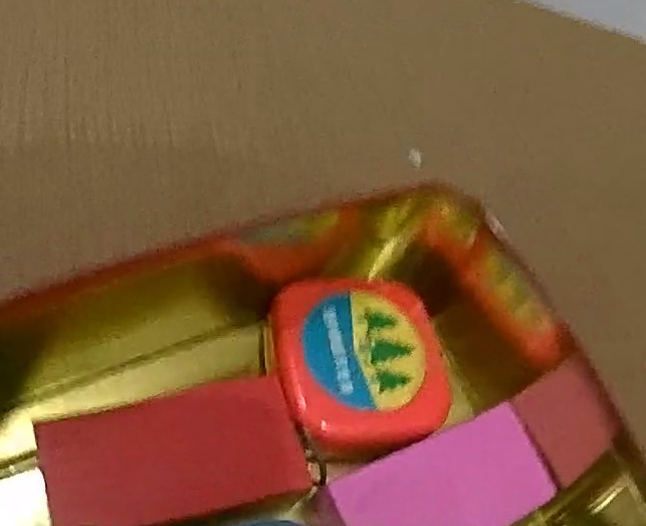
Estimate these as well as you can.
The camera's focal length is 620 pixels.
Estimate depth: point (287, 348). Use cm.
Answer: It's roughly 14.7 centimeters from the lens.
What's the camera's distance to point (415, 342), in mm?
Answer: Somewhere near 156 millimeters.
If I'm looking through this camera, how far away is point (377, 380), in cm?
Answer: 14.6 centimeters, roughly.
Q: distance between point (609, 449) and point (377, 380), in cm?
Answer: It's about 6.1 centimeters.
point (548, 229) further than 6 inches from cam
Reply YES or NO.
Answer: YES
